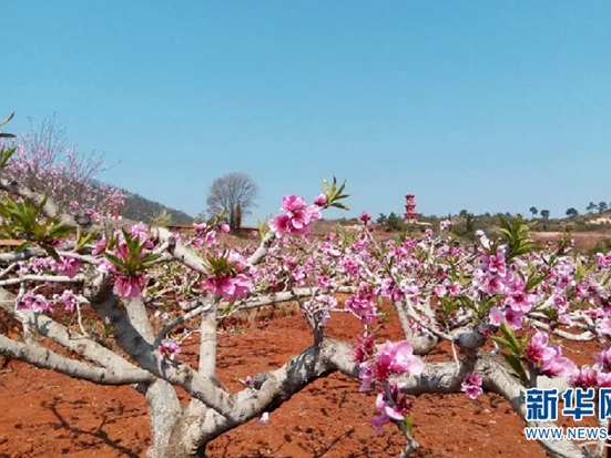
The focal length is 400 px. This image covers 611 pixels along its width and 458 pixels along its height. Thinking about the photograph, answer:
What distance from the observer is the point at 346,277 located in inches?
149

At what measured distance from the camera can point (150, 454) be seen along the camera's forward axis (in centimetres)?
237

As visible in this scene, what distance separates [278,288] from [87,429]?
13.8 ft

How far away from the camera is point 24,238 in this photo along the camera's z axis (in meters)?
1.38

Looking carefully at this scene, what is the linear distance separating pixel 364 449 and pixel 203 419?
6.31ft

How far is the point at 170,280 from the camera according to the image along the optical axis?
5.06 m

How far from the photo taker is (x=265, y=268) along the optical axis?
6413 mm

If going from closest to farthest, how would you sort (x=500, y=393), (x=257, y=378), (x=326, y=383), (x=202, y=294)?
(x=500, y=393) → (x=257, y=378) → (x=202, y=294) → (x=326, y=383)

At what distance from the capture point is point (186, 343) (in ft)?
24.1

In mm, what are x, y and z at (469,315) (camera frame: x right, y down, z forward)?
(932, 492, 2240)

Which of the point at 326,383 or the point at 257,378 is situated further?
the point at 326,383

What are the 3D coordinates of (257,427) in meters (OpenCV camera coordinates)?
(-0.47, 1.95, 3.91)

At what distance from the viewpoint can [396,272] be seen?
3752 mm

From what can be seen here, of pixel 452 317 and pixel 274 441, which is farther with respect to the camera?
pixel 274 441

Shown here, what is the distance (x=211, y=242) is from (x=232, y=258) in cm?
93

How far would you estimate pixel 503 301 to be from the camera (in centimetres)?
159

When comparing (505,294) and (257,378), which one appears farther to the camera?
(257,378)

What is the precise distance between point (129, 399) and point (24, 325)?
2.64 meters

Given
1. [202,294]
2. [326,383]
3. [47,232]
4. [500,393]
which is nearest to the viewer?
[47,232]

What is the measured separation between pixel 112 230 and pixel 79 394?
419 cm

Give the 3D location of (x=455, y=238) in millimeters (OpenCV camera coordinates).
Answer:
(1831, 124, 4829)

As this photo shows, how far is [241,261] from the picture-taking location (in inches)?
54.6

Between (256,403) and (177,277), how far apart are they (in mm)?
3769
